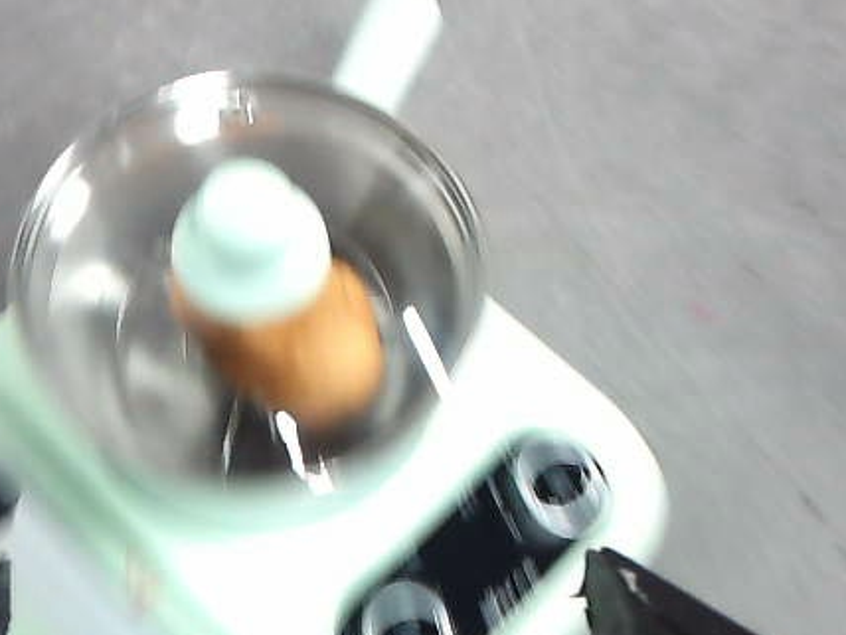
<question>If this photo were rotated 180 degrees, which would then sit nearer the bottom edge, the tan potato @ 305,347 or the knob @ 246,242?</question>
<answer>the knob</answer>
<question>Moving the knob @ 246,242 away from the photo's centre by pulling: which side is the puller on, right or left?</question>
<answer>left</answer>
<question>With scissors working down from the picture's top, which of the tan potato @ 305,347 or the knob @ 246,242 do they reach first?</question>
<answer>the knob</answer>
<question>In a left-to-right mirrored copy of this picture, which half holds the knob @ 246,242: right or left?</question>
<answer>right</answer>
